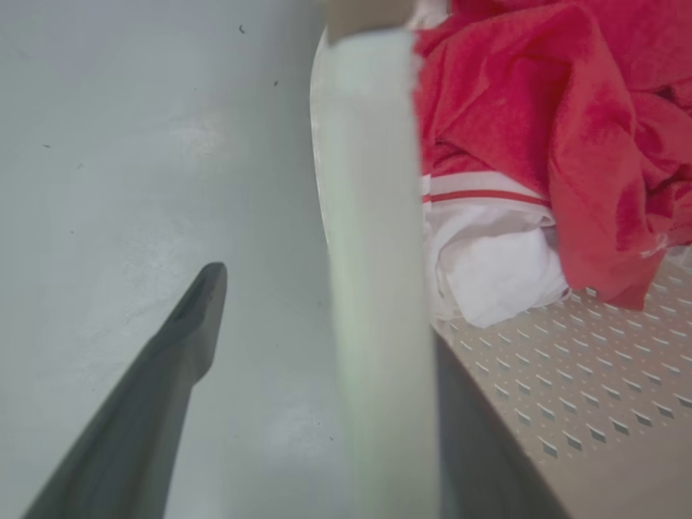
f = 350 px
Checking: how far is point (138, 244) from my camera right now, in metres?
The depth is 0.20 m.
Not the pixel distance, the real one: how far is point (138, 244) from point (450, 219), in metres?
Around 0.18 m.
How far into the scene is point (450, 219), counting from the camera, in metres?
0.19 m.
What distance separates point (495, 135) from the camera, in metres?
That's 0.17 m.
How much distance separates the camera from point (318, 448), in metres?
0.26 m from the camera.
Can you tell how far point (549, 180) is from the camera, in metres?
Approximately 0.17 m.
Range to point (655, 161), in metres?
0.20 m or so.
